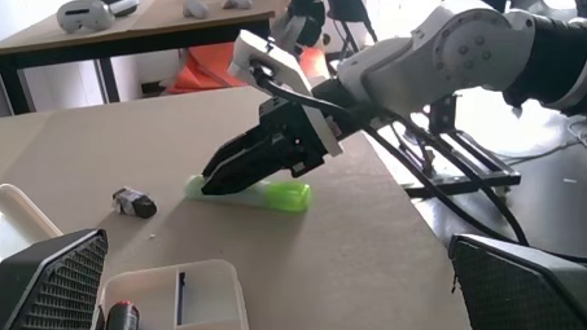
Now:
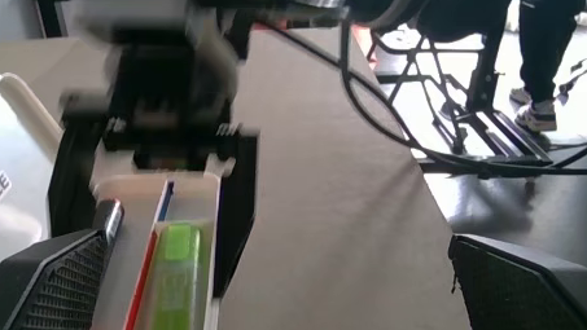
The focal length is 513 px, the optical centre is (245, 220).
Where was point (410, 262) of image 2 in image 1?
[399, 310]
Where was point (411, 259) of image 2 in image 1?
[400, 307]
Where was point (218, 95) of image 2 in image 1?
moved
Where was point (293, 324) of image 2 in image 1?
out of view
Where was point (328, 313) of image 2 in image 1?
out of view
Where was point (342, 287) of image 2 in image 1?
out of view
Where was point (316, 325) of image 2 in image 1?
out of view
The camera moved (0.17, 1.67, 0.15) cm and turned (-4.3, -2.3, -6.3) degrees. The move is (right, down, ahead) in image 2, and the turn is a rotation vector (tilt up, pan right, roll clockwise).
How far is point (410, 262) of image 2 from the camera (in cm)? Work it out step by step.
In image 1: (399, 310)
Lens distortion: small
Corrected for the turn = (399, 310) rotated by (4.3, 2.3, 6.3) degrees = (411, 289)
Parallax in y = 289 - 262 = 27 px
Pixels from centre = 289 - 220 = 69 px
Depth = (focal length * move down - pixels from centre * move ahead) / parallax = (513 * 1.67 - 69 * 0.15) / 27 = (856.71 - 10.35) / 27 = 846.36 / 27 = 31.3 cm
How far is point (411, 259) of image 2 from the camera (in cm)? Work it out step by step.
In image 1: (400, 307)
Lens distortion: small
Corrected for the turn = (400, 307) rotated by (4.3, 2.3, 6.3) degrees = (412, 286)
Parallax in y = 286 - 259 = 27 px
Pixels from centre = 286 - 220 = 66 px
Depth = (focal length * move down - pixels from centre * move ahead) / parallax = (513 * 1.67 - 66 * 0.15) / 27 = (856.71 - 9.9) / 27 = 846.81 / 27 = 31.4 cm
